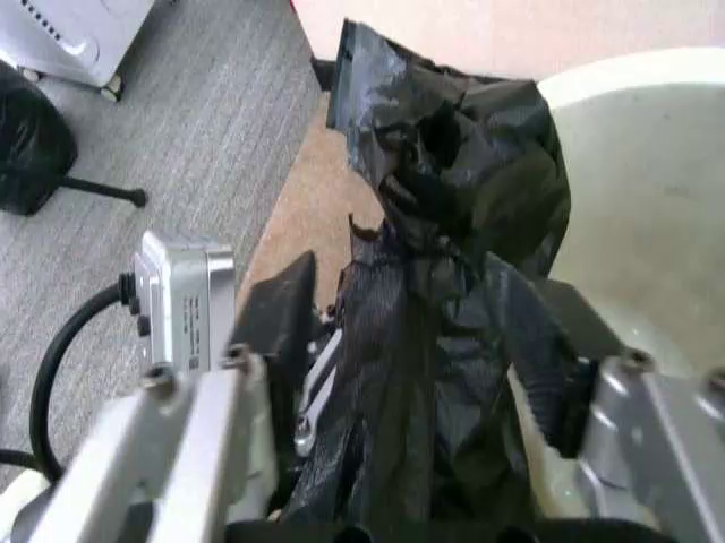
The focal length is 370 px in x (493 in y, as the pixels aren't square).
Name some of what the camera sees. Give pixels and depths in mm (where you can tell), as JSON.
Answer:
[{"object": "garbage bag", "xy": [453, 170], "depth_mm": 132}, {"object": "trash bin", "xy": [647, 225]}]

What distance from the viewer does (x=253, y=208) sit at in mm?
700

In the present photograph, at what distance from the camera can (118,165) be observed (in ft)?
2.872

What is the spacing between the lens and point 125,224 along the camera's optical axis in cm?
79.3

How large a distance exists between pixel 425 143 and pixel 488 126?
0.025 metres

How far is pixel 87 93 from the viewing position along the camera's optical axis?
3.398 ft

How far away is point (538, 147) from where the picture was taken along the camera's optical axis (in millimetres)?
143

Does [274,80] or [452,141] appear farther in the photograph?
[274,80]

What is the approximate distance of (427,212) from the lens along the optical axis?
135 millimetres

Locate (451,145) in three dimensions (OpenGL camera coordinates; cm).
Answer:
(3.4, 3.5, -13.4)

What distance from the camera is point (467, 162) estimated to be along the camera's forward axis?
5.24 inches

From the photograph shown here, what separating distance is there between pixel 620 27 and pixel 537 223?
39.2cm

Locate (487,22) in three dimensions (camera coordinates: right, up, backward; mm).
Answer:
(173, 253, -487)

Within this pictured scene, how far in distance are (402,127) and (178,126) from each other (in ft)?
2.878

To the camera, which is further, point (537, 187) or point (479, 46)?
point (479, 46)

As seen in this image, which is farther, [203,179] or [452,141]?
[203,179]

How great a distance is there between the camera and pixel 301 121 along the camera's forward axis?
74.2cm

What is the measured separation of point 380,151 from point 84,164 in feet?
3.506
